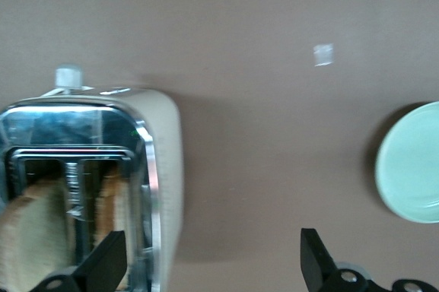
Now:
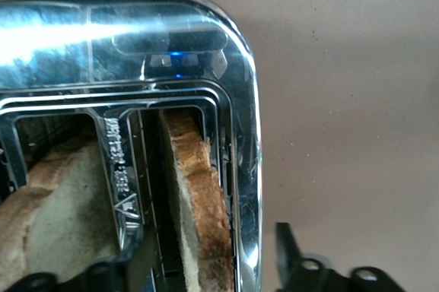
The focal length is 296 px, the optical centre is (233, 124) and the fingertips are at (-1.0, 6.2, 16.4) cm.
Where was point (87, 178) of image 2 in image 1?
[58, 195]
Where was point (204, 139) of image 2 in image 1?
[121, 178]
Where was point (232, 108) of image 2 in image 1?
[135, 162]
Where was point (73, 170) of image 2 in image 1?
[50, 190]
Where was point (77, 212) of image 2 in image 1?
[48, 214]
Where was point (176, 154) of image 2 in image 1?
[105, 185]
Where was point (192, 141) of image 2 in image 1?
[115, 179]
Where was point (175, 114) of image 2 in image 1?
[110, 163]
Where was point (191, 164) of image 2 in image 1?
[110, 191]
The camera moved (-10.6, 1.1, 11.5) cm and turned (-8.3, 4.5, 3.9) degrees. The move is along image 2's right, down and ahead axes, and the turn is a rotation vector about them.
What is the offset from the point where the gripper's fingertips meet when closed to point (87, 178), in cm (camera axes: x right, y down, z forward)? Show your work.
In image 1: (58, 195)
Lens distortion: small
With the camera's turn undone = (58, 195) rotated by (8.3, -4.5, -3.9) degrees = (34, 166)
Disparity in x = 34 - 87 = -53 px
Pixels from centre = 34 - 233 = -199 px
Depth = (focal length * move right - pixels from centre * move ahead) / disparity = (296 * (-10.6) - (-199) * 11.5) / (-53) = (-3137.6 - (-2288.5)) / (-53) = -849.1 / (-53) = 16.0 cm
Right of the camera = (x - centre x) * depth / focal length = (87 - 233) * 16.0 / 296 = -7.9 cm
Down from the camera = (y - centre y) * depth / focal length = (178 - 124) * 16.0 / 296 = 2.9 cm
From the fingertips = (right, down, depth) - fingertips = (-7.9, 2.9, 16.0) - (-1.0, 6.2, 16.4) = (-6.9, -3.3, -0.4) cm
Between the fingers? no
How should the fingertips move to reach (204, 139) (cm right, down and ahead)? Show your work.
In image 1: (121, 178)
Lens distortion: small
With the camera's turn undone = (121, 178) rotated by (8.3, -4.5, -3.9) degrees = (98, 144)
Disparity in x = 98 - 204 = -106 px
Pixels from centre = 98 - 233 = -135 px
Depth = (focal length * move right - pixels from centre * move ahead) / disparity = (296 * (-10.6) - (-135) * 11.5) / (-106) = (-3137.6 - (-1552.5)) / (-106) = -1585.1 / (-106) = 15.0 cm
Right of the camera = (x - centre x) * depth / focal length = (204 - 233) * 15.0 / 296 = -1.5 cm
Down from the camera = (y - centre y) * depth / focal length = (139 - 124) * 15.0 / 296 = 0.8 cm
From the fingertips = (right, down, depth) - fingertips = (-1.5, 0.8, 15.0) - (-1.0, 6.2, 16.4) = (-0.5, -5.4, -1.4) cm
Between the fingers? no
